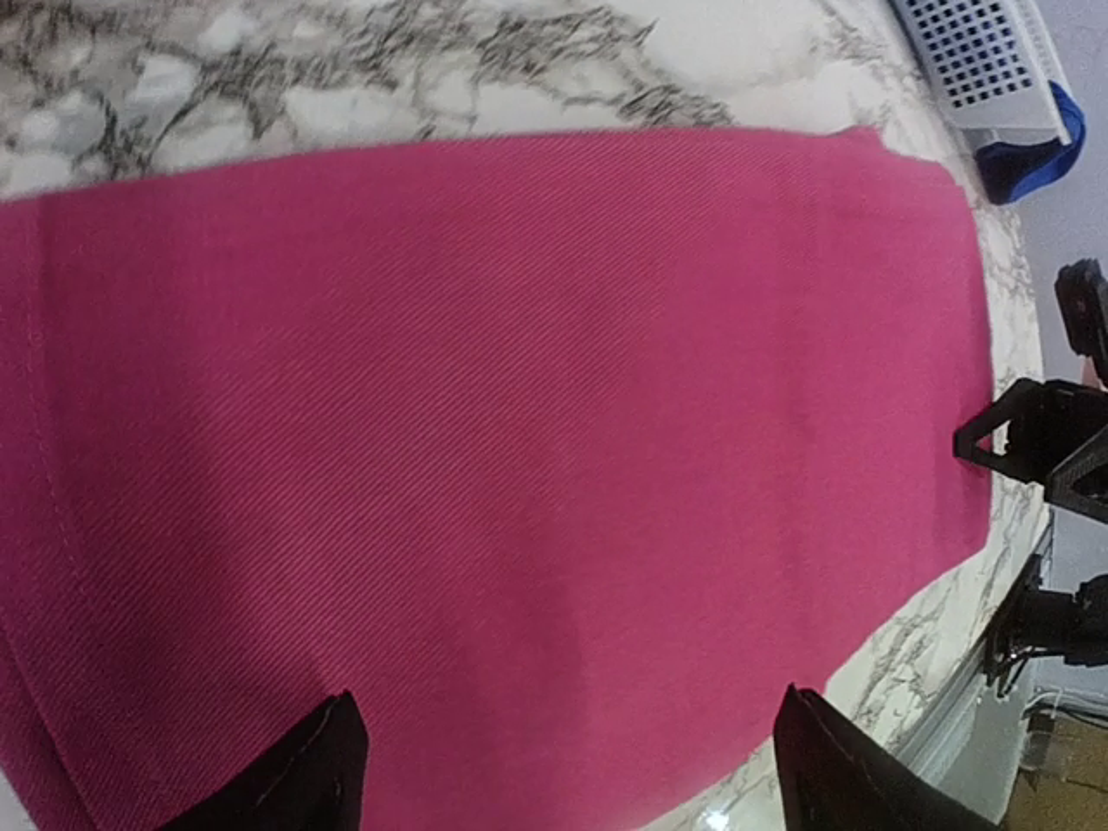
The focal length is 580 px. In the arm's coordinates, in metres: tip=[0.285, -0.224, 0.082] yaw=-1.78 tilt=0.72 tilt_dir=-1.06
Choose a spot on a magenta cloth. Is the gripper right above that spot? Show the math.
Magenta cloth: pixel (537, 442)
Spot straight below the gripper: (455, 645)
Gap right in the picture ≈ 0.024 m
Gap up in the picture ≈ 0.050 m
Picture right, in the arm's axes = (cos(yaw), sin(yaw)) = (cos(-1.78), sin(-1.78)) = (-0.208, -0.978)
Picture up, in the arm's axes = (-sin(yaw), cos(yaw)) = (0.978, -0.208)
Move = gap right * picture right + gap up * picture up = 0.024 * (-0.208, -0.978) + 0.050 * (0.978, -0.208) = (0.044, -0.034) m
New position = tip + move = (0.285, -0.224) + (0.044, -0.034) = (0.329, -0.258) m
Distance to move = sqrt(0.044^2 + (-0.034)^2) = 0.056 m
Lined up (within 0.02 m)? 0.056 >= 0.02, so no
